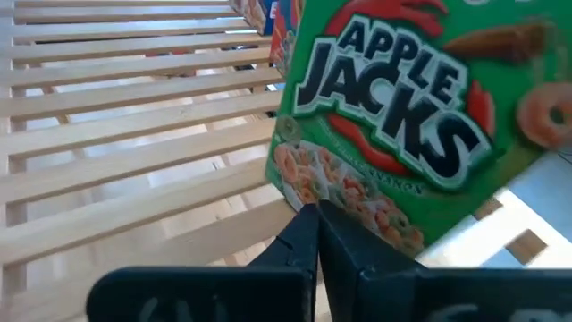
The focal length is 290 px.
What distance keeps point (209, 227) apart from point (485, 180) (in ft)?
0.32

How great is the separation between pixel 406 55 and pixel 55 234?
0.13m

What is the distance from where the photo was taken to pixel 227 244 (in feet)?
0.37

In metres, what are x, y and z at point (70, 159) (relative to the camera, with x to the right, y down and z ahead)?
(-0.105, 0.000, 0.136)

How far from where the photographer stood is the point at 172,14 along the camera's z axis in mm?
243

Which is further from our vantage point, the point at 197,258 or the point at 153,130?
the point at 153,130

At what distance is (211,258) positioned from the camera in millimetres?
109

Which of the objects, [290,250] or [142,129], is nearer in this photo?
[290,250]

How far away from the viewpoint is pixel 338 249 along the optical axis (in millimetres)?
73

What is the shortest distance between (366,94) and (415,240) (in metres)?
0.04

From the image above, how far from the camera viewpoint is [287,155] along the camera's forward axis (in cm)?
12.0

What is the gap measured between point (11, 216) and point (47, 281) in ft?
0.11

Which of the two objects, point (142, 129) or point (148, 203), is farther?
point (142, 129)

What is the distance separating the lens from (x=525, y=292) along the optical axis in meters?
0.03

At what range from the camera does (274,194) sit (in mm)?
136

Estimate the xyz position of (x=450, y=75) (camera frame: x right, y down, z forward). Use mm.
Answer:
(37, -20, 68)

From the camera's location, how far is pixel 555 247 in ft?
0.49

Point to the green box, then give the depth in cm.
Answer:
[344,193], 10.1 cm
